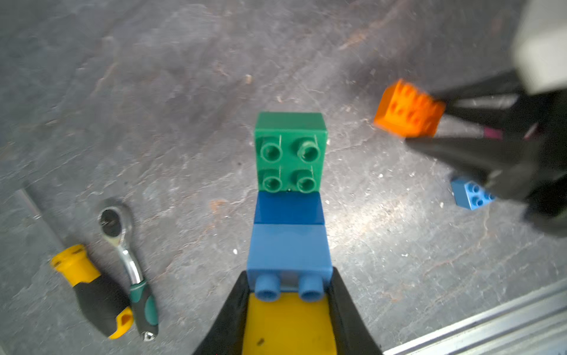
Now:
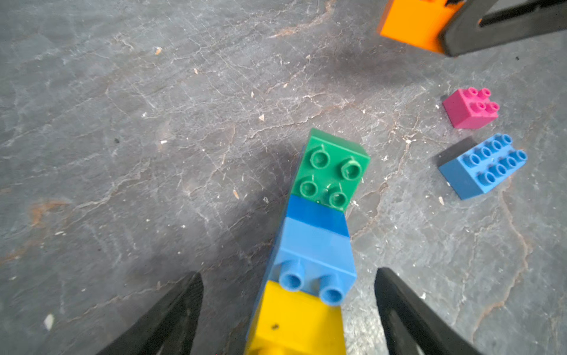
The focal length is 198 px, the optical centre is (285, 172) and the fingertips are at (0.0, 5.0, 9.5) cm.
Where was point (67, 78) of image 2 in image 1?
[196, 113]
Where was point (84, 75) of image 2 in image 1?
[205, 110]
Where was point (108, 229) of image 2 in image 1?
[248, 215]
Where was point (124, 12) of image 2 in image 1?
[213, 32]
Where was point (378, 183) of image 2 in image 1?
[401, 193]
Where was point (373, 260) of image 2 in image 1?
[383, 236]
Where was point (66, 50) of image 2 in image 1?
[186, 86]
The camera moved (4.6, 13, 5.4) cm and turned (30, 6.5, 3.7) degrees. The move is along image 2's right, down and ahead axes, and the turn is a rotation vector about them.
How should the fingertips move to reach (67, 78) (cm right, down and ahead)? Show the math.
Match in image 1: (196, 113)
Lens distortion: small
Without the rotation = (196, 113) rotated by (-30, -6.5, -3.7) degrees = (168, 226)
Shift in y = 226 - 78 = 148 px
Pixels from centre = 226 - 172 = 54 px
Depth = (focal length × move down - pixels from centre × move ahead) / shift = (198 × 13 - 54 × 5.4) / 148 = (2574 - 291.6) / 148 = 2282.4 / 148 = 15.4 cm
Right of the camera ≈ -17.0 cm
Down from the camera ≈ -6.9 cm
Offset = (right, down, depth) - fingertips = (-17.0, -6.9, 15.4) - (0.0, 5.0, 9.5) = (-17.0, -11.9, 5.9) cm
Between the fingers? no
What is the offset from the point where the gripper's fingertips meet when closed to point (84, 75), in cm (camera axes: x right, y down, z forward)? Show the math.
Match in image 1: (205, 110)
Lens distortion: small
Without the rotation = (205, 110) rotated by (-30, -6.5, -3.7) degrees = (178, 222)
Shift in y = 222 - 75 = 147 px
Pixels from centre = 222 - 172 = 50 px
Depth = (focal length × move down - pixels from centre × move ahead) / shift = (198 × 13 - 50 × 5.4) / 147 = (2574 - 270) / 147 = 2304 / 147 = 15.7 cm
Right of the camera ≈ -16.0 cm
Down from the camera ≈ -7.1 cm
Offset = (right, down, depth) - fingertips = (-16.0, -7.1, 15.7) - (0.0, 5.0, 9.5) = (-16.0, -12.1, 6.2) cm
Between the fingers? no
